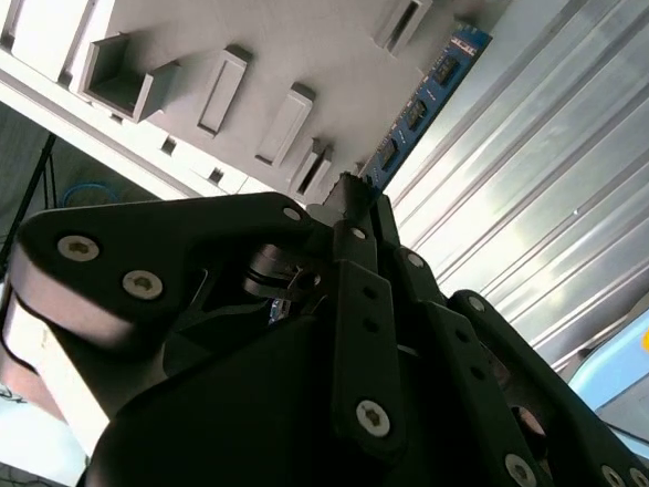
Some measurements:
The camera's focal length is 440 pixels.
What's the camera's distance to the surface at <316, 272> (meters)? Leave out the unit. 0.110
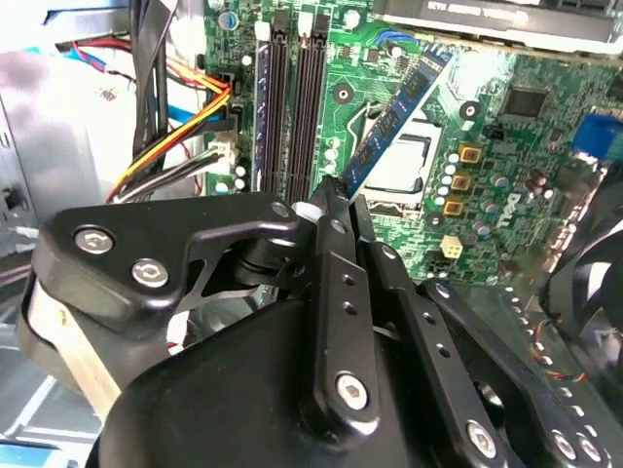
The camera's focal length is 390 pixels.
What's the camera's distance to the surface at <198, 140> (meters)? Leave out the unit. 0.252
